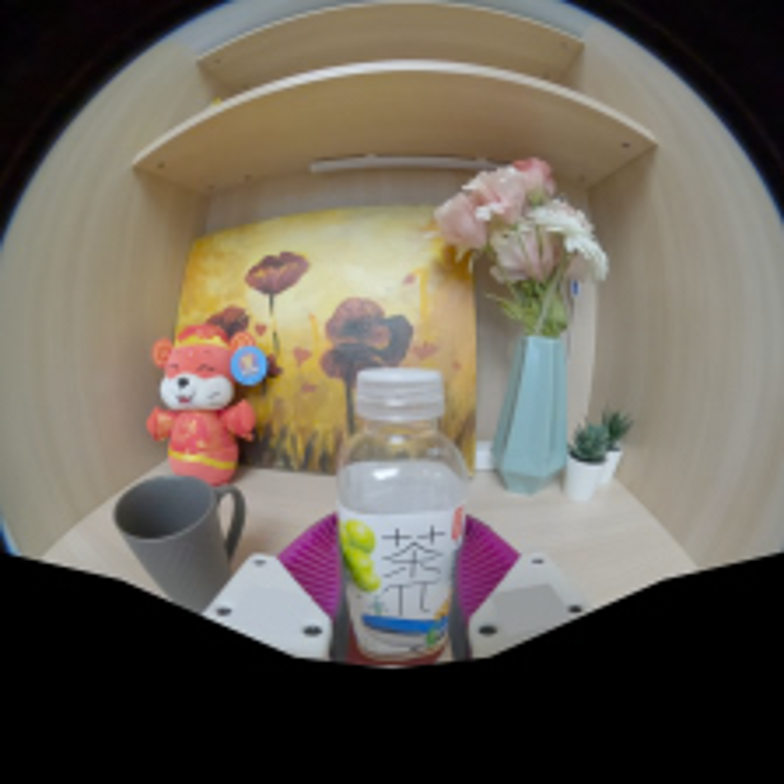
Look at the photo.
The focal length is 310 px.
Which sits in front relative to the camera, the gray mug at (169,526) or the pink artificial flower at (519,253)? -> The gray mug.
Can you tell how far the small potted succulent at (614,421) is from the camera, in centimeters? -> 34.5 cm.
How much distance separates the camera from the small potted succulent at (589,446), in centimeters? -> 32.6 cm.
